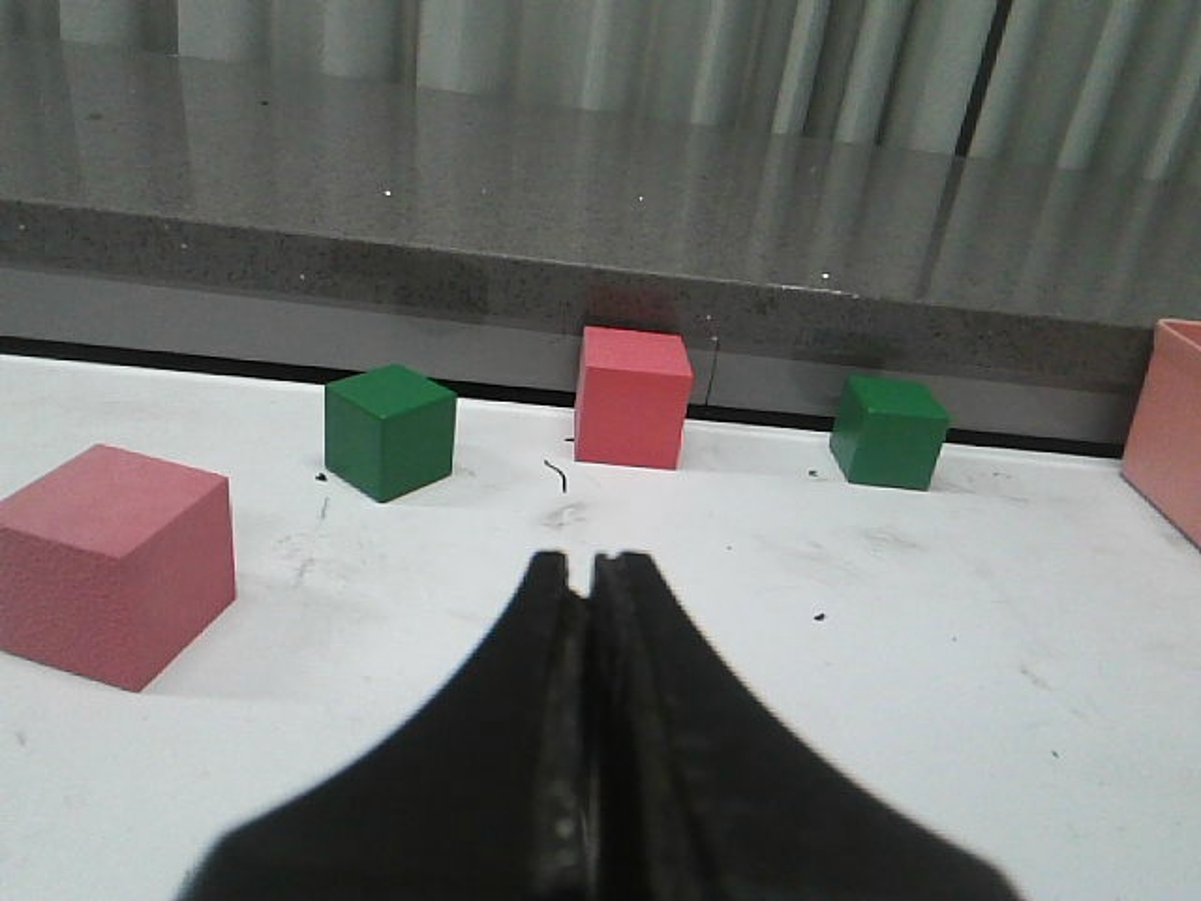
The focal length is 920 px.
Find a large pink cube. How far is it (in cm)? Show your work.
Pixel: (119, 539)
Edges: (117, 449), (117, 686)
Size in the image = 686 - 449 = 237 px
True size ~ 9.0 cm
Distance from the camera = focal length * true size / size in the image = 920 * 9.0 / 237 = 34.9 cm
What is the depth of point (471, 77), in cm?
109.9
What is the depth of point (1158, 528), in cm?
54.5
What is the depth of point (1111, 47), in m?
1.109
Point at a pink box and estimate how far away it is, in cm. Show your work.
Pixel: (1160, 464)
Edges: (1161, 321), (1161, 509)
Size in the image = 509 - 321 = 188 px
True size ~ 11.3 cm
Distance from the camera = focal length * true size / size in the image = 920 * 11.3 / 188 = 55.3 cm
